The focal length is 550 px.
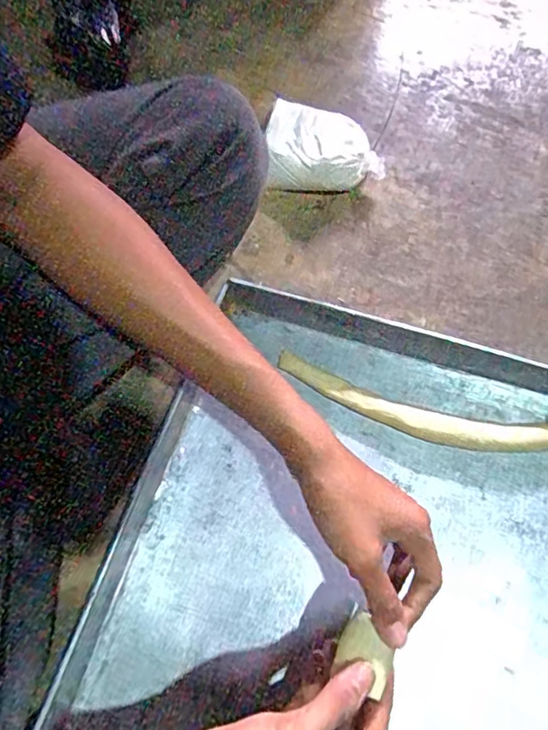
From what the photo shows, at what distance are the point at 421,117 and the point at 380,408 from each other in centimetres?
35.6

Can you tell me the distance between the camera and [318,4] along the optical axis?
67.3cm

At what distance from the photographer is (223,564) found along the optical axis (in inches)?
18.73

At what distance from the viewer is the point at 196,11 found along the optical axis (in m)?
0.651

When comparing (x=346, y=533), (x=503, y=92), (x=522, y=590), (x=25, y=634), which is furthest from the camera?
(x=503, y=92)

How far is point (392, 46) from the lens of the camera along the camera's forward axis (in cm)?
65.1

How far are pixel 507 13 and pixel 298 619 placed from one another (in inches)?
29.19

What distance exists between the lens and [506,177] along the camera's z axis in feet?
1.902

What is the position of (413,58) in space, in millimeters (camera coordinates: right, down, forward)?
(173, -380, 642)

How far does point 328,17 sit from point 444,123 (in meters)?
0.219

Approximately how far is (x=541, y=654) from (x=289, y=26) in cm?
71.6

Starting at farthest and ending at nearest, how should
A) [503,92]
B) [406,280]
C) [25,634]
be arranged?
[503,92] > [406,280] > [25,634]

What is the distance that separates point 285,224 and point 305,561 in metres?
0.327

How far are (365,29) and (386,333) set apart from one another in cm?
42.2

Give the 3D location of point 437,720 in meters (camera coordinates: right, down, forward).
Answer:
(0.124, 0.264, 0.434)

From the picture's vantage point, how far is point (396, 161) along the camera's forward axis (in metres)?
0.588

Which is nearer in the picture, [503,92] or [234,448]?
[234,448]

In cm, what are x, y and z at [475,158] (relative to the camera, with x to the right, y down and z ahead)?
(22.7, -23.3, 59.0)

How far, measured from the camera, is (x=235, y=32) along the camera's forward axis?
0.653m

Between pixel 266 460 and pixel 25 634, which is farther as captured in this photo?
pixel 266 460

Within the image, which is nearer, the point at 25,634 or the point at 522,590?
the point at 25,634

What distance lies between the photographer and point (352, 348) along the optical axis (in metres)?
0.525

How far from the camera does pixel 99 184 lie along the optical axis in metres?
0.352
